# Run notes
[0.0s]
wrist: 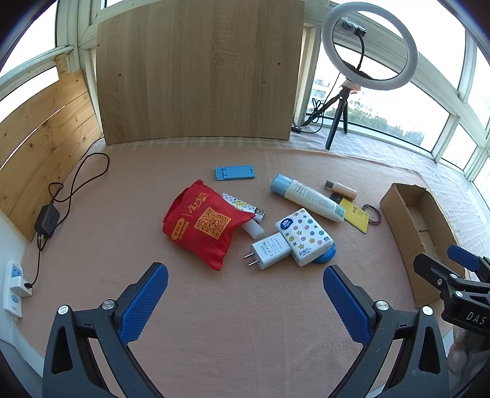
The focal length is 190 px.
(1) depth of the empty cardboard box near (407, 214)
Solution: 10.1 in
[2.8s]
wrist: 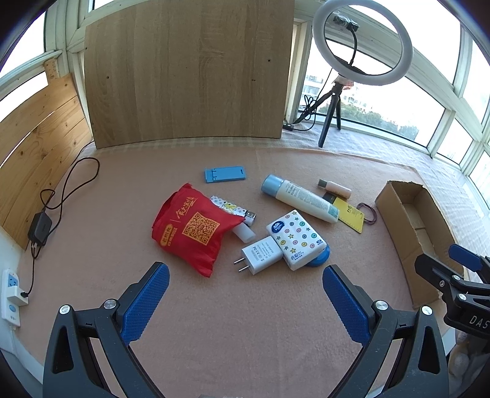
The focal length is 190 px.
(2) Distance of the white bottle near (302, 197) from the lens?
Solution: 11.9 in
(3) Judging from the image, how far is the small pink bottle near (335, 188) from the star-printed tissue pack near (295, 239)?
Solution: 6.7 in
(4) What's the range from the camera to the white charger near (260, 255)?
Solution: 9.4 in
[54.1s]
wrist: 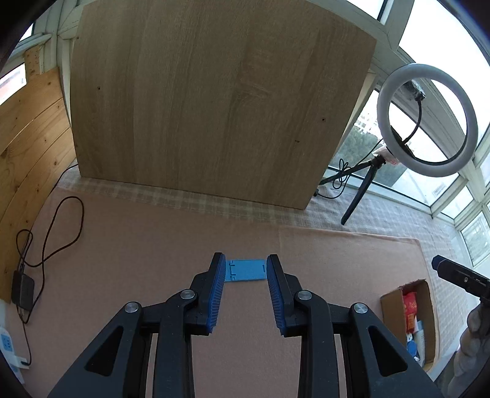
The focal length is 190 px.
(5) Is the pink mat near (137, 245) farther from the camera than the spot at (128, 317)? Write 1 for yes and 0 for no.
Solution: 1
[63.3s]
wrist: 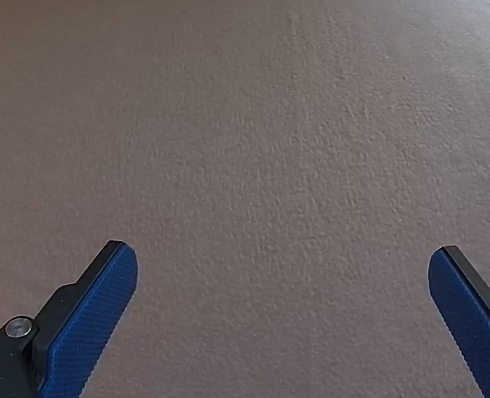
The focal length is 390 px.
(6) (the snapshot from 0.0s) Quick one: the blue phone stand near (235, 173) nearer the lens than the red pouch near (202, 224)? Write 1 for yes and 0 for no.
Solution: 0
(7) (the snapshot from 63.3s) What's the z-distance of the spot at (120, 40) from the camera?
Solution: 11.7 in
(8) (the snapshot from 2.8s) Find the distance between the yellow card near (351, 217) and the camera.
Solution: 12.4 in
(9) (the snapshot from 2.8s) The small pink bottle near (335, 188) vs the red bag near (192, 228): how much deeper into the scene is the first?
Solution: 4.5 in
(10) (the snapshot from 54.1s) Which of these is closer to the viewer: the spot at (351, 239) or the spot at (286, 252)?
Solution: The spot at (286, 252)
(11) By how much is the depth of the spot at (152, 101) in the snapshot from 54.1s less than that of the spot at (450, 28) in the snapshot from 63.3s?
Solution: 3.0 in
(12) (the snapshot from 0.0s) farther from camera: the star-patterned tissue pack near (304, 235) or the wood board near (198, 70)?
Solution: The wood board
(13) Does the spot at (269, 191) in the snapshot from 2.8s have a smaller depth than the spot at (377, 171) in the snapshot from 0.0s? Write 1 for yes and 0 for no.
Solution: 1
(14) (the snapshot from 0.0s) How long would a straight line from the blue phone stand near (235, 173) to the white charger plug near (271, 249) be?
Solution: 7.2 in
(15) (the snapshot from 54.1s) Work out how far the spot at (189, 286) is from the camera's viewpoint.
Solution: 10.5 in
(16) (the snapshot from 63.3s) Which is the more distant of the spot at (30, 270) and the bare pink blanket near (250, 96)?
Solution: The bare pink blanket near (250, 96)
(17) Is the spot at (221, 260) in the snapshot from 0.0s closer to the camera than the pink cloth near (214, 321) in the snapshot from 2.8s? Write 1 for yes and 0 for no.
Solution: 0
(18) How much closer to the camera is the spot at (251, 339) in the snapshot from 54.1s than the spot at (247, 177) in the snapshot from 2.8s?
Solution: 5.0 in
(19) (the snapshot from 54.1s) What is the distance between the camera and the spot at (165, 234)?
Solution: 12.2 in
